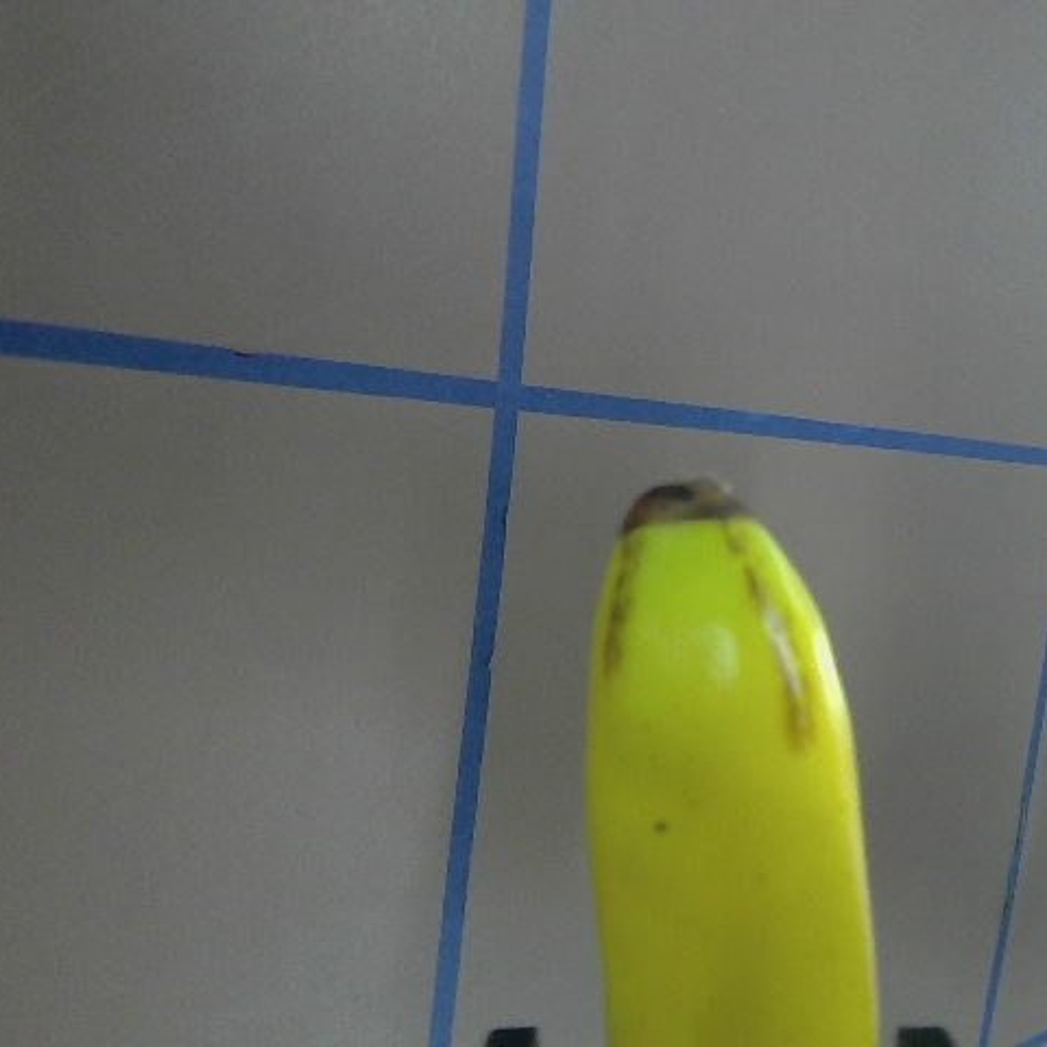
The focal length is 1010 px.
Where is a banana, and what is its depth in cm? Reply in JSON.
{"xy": [727, 845], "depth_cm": 12.5}
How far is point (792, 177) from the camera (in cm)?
44.3
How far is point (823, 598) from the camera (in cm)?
49.8
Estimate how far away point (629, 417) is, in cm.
41.2
